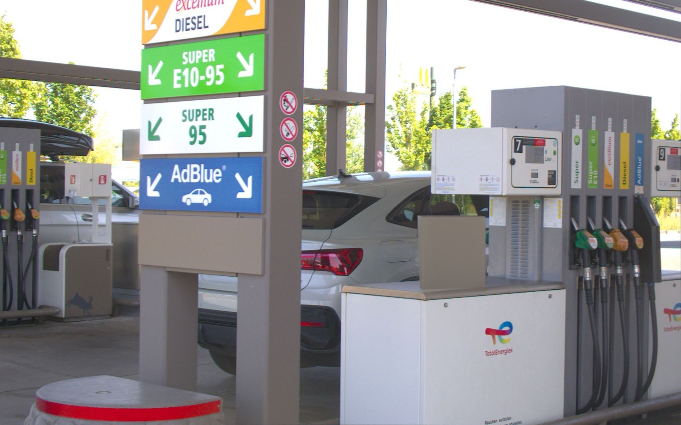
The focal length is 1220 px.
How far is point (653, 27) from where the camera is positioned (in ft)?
27.3

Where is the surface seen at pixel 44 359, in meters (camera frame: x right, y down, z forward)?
(-2.46, 1.26, 10.18)

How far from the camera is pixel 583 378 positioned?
272 inches

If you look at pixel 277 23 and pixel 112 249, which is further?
pixel 112 249

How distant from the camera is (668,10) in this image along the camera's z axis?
287 inches

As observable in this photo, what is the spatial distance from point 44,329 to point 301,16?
7829 mm

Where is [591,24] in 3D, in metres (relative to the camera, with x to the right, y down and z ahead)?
(1.65, -1.19, 7.92)

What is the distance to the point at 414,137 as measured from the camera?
40.2 m

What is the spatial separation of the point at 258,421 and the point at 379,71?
11017mm

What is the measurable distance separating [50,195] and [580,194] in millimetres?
7020

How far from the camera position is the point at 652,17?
322 inches

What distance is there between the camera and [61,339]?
11.3 m

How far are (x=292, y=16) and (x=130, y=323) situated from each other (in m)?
8.10

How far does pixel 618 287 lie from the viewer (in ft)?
22.9

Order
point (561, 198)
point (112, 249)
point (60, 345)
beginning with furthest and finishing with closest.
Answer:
1. point (112, 249)
2. point (60, 345)
3. point (561, 198)

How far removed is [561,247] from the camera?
22.4 feet

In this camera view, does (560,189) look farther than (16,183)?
No

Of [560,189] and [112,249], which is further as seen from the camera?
[112,249]

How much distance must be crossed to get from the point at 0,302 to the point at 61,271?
34.9 inches

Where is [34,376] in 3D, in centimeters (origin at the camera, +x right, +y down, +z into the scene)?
(-233, 128, 932)

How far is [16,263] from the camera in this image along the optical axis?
12613mm

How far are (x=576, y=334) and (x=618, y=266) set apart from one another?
525mm

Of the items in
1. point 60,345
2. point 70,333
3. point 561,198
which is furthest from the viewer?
point 70,333
